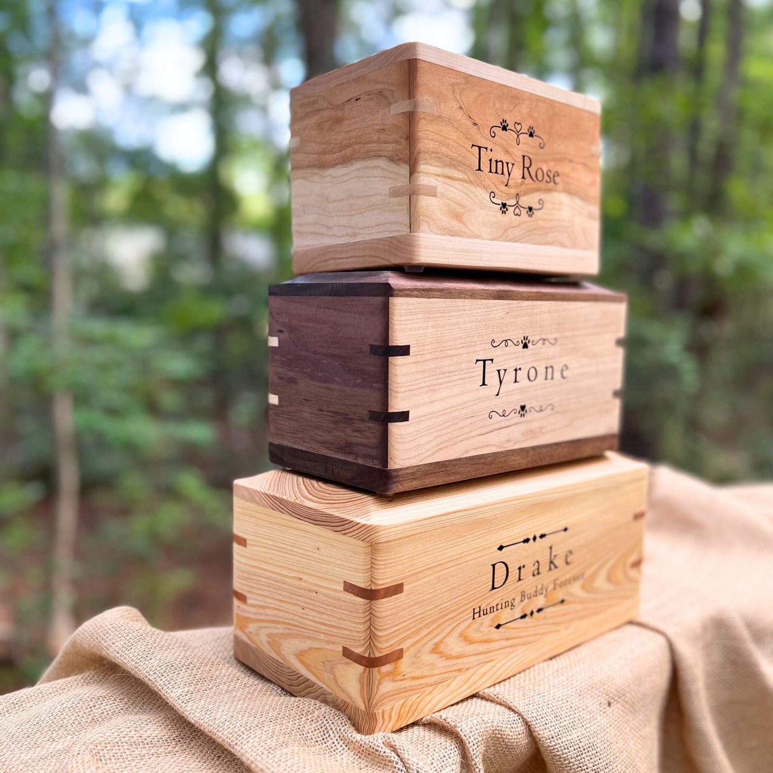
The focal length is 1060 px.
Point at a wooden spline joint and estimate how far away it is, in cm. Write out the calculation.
Position in the image: (372, 659)
Opposite edges: (341, 653), (402, 658)
Apparent span = sqrt((402 - 341)^2 + (658 - 653)^2) = 61 px
Actual span ≈ 3.6 cm
Distance = focal length * actual span / apparent span = 1060 * 3.6 / 61 = 62.6 cm
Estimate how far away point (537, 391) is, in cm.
71.7
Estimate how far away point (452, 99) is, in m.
0.645
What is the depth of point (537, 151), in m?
0.710
